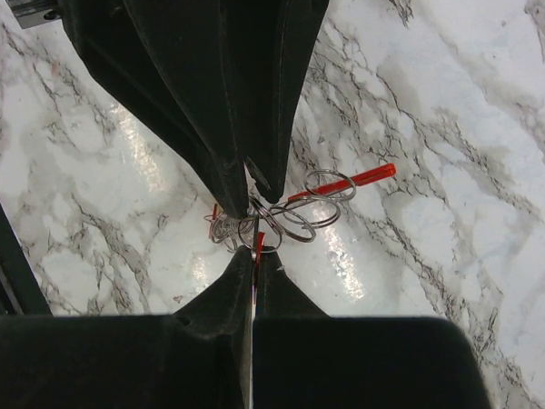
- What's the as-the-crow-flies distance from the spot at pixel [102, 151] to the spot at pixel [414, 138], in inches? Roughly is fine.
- 10 in.
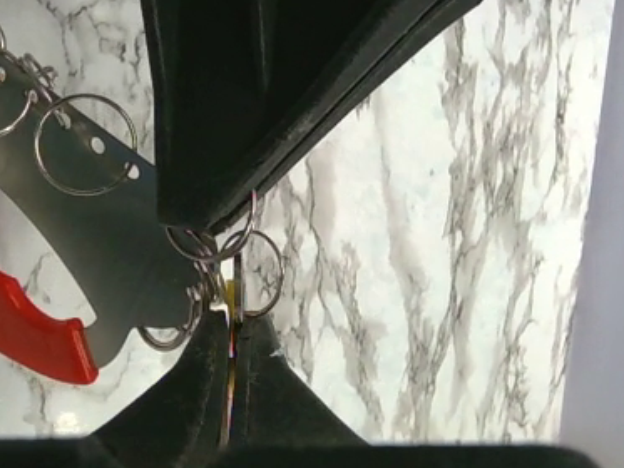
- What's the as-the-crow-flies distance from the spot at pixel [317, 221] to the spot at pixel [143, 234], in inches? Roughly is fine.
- 8 in.
